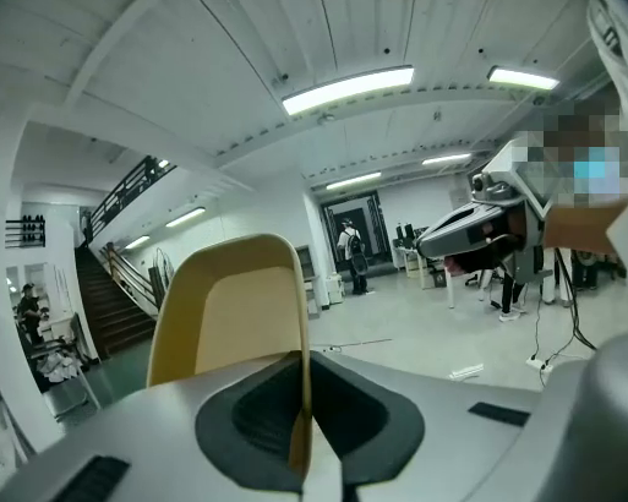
Which lies at a shorter distance from the camera: point (269, 91) or point (211, 190)? Point (269, 91) is closer.
Relative to the camera, is point (354, 108) nearer than point (229, 94)? Reply YES or NO. NO
How far is point (229, 94) to point (196, 169), in meters? My estimate is 1.19 meters.
